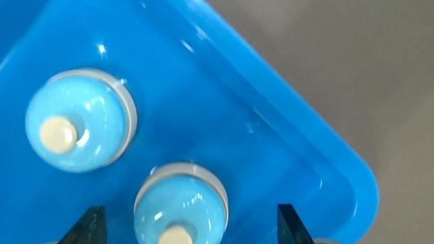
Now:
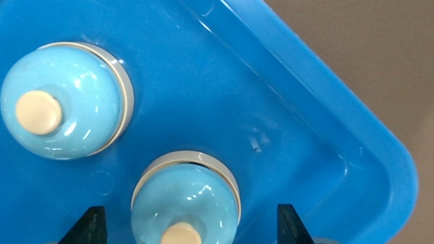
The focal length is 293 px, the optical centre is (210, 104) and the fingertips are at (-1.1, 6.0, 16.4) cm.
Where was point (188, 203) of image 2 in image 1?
[182, 209]
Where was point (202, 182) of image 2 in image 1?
[194, 192]
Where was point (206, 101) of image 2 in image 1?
[198, 120]
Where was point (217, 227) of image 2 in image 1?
[206, 230]
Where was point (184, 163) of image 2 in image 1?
[180, 175]
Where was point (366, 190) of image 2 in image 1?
[337, 197]
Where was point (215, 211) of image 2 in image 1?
[205, 216]
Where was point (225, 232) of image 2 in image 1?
[213, 234]
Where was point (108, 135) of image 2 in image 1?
[115, 150]
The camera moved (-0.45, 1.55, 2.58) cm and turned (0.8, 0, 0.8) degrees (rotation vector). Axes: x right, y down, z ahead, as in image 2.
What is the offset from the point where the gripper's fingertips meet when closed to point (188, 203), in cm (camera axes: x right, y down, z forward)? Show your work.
Same point in image 1: (182, 209)
Lens distortion: small, but the shift is too small to rely on once the turn is undone
Depth by eye ≈ 14.1 cm
Right of the camera = (x - centre x) * depth / focal length = (188 - 210) * 14.1 / 293 = -1.1 cm
Down from the camera = (y - centre y) * depth / focal length = (203 - 104) * 14.1 / 293 = 4.8 cm
Offset = (right, down, depth) - fingertips = (-1.1, 4.8, 14.1) - (-1.1, 6.0, 16.4) = (0.0, -1.2, -2.3) cm
Is that point where the fingertips would close? maybe
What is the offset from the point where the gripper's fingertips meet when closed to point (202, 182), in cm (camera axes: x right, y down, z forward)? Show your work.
Same point in image 1: (194, 192)
Lens distortion: small
With the camera's turn undone = (194, 192) rotated by (-0.8, 0, -0.8) degrees = (195, 197)
Parallax in y = 197 - 182 = 15 px
Pixels from centre = 197 - 104 = 93 px
Depth = (focal length * move down - pixels from centre * move ahead) / parallax = (293 * 1.55 - 93 * 2.58) / 15 = (454.15 - 239.94) / 15 = 214.21 / 15 = 14.3 cm
Right of the camera = (x - centre x) * depth / focal length = (202 - 210) * 14.3 / 293 = -0.4 cm
Down from the camera = (y - centre y) * depth / focal length = (182 - 104) * 14.3 / 293 = 3.8 cm
Offset = (right, down, depth) - fingertips = (-0.4, 3.8, 14.3) - (-1.1, 6.0, 16.4) = (0.7, -2.2, -2.1) cm
Is that point where the fingertips would close? no
